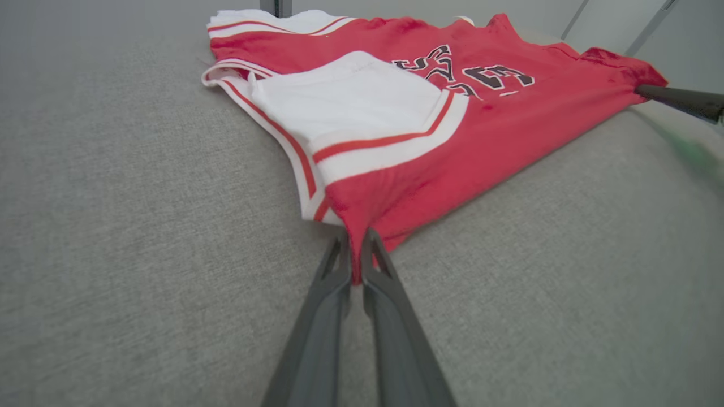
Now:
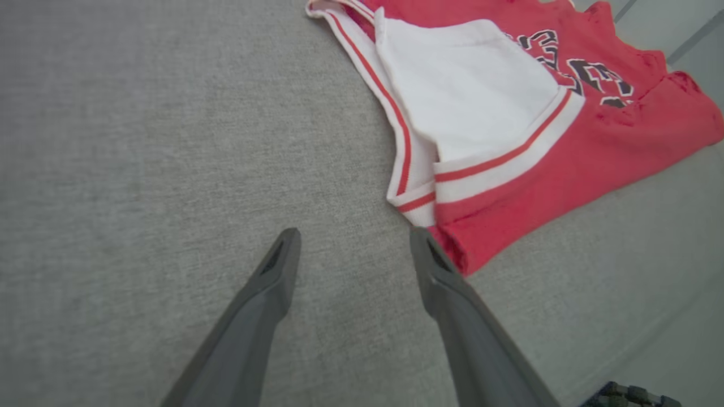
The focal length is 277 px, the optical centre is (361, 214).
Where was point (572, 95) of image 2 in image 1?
moved
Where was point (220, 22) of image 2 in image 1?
[187, 196]
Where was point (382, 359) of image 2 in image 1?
out of view
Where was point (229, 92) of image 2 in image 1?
[211, 309]
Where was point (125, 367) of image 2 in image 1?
out of view
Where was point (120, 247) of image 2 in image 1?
out of view
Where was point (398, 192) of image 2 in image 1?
moved
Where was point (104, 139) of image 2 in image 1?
out of view
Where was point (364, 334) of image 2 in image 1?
out of view
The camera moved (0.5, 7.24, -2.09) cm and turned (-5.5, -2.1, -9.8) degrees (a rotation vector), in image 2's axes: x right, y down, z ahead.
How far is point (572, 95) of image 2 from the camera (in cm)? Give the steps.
Match in image 1: it moved, so can't triangulate
Estimated depth ~ 17.1 cm
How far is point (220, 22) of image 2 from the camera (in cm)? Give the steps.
Match in image 1: (187, 196)
Lens distortion: too large to triangulate
Estimated depth ~ 14.7 cm
